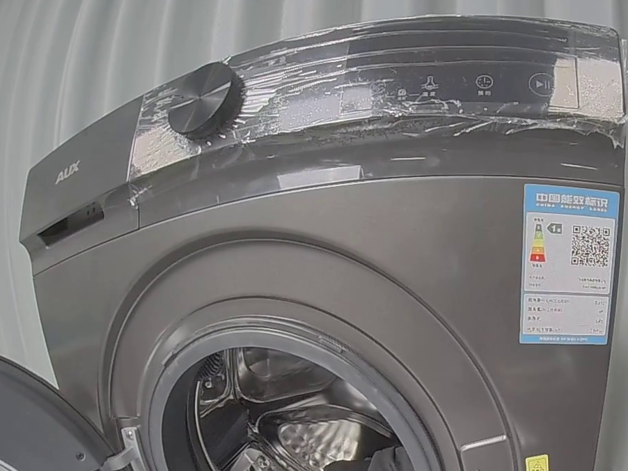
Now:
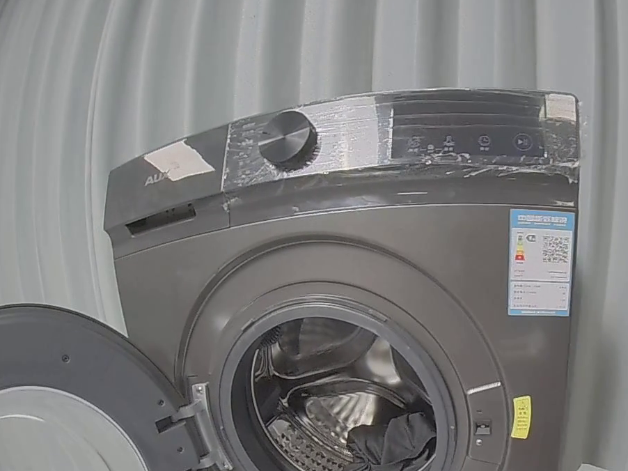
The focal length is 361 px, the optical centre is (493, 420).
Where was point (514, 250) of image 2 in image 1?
[529, 246]
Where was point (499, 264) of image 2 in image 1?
[507, 268]
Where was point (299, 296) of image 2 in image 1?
[228, 318]
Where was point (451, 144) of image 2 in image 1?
[433, 88]
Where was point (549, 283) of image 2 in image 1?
[581, 297]
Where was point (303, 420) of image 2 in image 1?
[277, 449]
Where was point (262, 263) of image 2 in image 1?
[182, 273]
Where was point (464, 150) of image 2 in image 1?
[453, 96]
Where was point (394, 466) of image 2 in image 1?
out of view
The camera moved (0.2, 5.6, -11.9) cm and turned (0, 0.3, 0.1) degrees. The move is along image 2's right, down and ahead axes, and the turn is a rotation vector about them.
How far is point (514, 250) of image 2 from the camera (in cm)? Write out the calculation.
Match in image 1: (529, 246)
Lens distortion: too large to triangulate
Estimated depth ≈ 34.8 cm
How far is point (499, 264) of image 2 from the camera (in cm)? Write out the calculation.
Match in image 1: (507, 268)
Lens distortion: too large to triangulate
Estimated depth ≈ 35.4 cm
